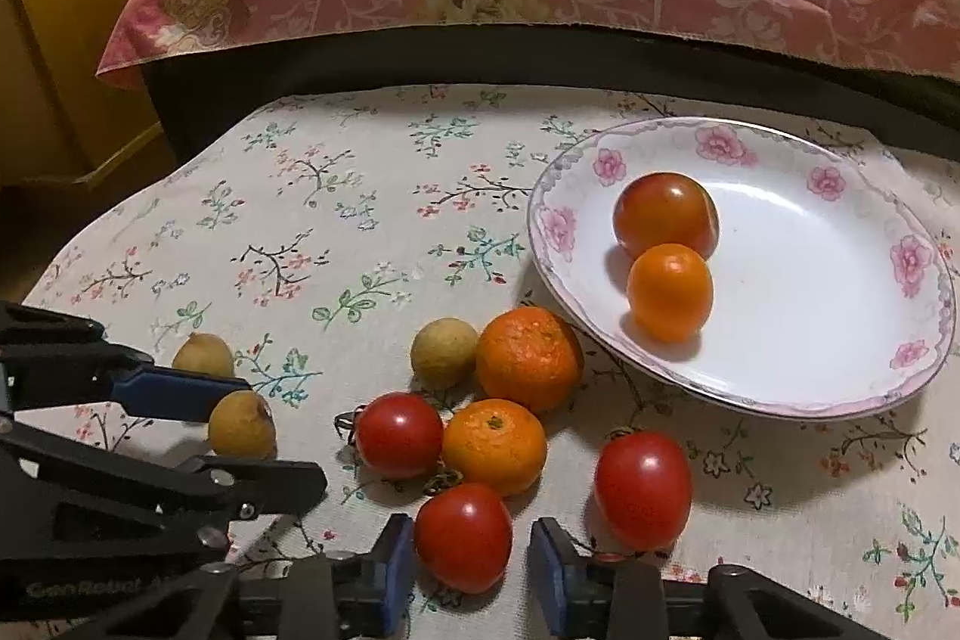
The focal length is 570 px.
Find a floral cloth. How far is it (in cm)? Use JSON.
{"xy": [336, 223], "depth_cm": 27.6}
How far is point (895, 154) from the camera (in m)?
0.246
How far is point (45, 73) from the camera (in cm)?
54.7
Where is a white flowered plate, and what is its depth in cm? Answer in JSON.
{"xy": [832, 319], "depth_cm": 18.8}
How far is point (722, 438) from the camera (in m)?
0.175
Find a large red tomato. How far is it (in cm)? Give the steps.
Location: (399, 428)
Opposite edges: (354, 436), (442, 436)
Size in pixels = 442 - 354 = 88 px
True size ≈ 2.8 cm
Depth = focal length × true size / size in pixels = 570 × 2.8 / 88 = 18.1 cm
